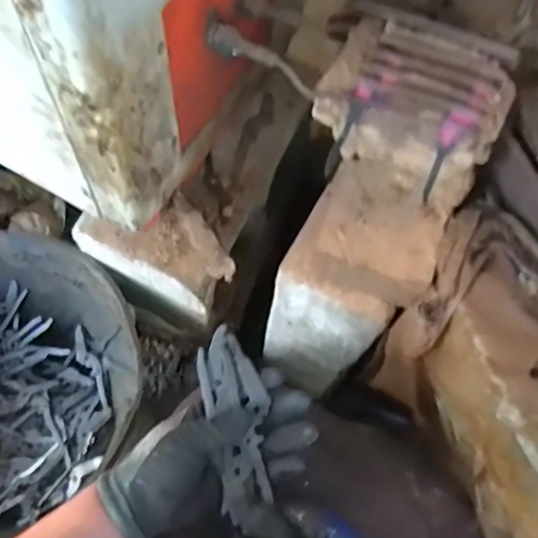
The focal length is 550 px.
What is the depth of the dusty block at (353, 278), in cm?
63.5
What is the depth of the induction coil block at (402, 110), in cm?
52.9
